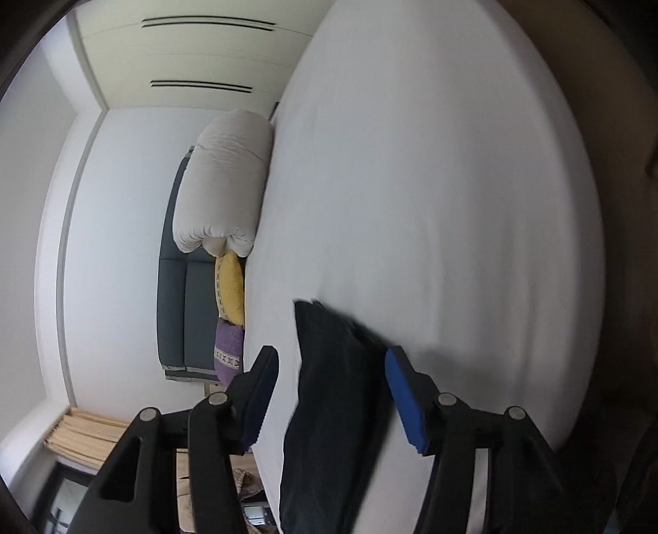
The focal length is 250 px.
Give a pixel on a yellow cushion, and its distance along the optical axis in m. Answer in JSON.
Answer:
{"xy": [231, 288], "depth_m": 1.272}

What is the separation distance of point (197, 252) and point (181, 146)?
101.6cm

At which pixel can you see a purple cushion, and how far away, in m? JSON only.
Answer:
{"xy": [228, 353], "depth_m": 1.252}

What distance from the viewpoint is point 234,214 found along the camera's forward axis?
0.903m

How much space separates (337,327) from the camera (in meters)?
0.208

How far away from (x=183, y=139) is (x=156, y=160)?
30.3 cm

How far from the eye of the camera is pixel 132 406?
1579 millimetres

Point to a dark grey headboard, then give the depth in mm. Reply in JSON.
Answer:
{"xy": [185, 308], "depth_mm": 1764}

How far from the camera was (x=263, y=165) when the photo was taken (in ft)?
3.109

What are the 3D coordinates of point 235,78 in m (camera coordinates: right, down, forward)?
(-0.804, -1.792, 1.532)

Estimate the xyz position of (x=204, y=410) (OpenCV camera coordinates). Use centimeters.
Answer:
(-4.0, 4.1, 6.8)

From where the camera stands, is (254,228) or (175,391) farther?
(175,391)

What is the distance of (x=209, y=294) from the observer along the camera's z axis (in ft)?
6.016

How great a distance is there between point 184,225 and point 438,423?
110.0 centimetres

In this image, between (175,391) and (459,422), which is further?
(175,391)

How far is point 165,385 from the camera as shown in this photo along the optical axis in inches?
68.60

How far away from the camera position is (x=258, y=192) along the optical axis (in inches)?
36.93

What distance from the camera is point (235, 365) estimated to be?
123.3 centimetres

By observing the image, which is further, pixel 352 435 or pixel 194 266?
pixel 194 266

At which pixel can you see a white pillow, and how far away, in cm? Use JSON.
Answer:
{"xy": [226, 185], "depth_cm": 87.7}

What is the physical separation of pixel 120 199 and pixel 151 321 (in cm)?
112.7
